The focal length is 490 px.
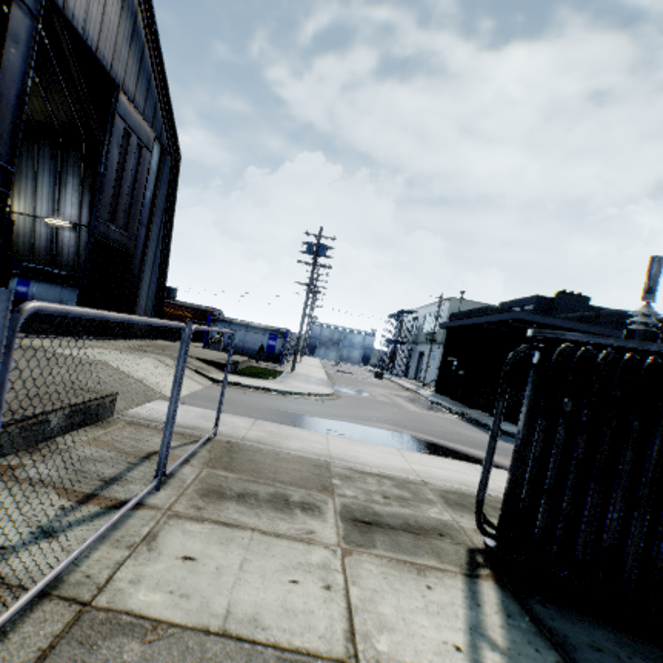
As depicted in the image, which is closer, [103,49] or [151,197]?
[103,49]

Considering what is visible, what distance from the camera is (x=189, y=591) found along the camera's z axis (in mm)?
3947

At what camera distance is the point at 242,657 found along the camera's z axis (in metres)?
3.29

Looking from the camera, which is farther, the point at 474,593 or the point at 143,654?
the point at 474,593

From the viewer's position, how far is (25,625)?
3.07 m

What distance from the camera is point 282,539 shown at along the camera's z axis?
545cm

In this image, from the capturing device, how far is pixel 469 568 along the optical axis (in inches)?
230

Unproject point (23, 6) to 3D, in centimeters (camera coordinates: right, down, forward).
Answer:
(-870, -909, 1362)

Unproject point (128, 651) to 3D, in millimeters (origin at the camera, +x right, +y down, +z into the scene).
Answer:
(-1358, 2141, 3066)

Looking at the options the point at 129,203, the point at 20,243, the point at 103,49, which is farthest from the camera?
the point at 20,243

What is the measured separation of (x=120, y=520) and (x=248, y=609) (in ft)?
6.29

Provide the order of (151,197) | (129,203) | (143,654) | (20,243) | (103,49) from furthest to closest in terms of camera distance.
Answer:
(20,243), (151,197), (129,203), (103,49), (143,654)

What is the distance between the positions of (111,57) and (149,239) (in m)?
9.58

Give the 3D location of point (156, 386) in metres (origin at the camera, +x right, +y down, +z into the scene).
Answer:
(-5.35, 1.72, 14.42)

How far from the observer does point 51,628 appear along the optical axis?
10.2 feet

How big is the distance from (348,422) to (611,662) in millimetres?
12680

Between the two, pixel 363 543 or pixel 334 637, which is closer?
pixel 334 637

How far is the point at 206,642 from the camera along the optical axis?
3.36 meters

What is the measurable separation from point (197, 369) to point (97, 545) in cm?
1630

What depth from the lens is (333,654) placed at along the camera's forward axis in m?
3.57

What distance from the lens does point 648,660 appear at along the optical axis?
4.63m

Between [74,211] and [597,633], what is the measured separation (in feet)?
105

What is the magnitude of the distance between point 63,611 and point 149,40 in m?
25.4
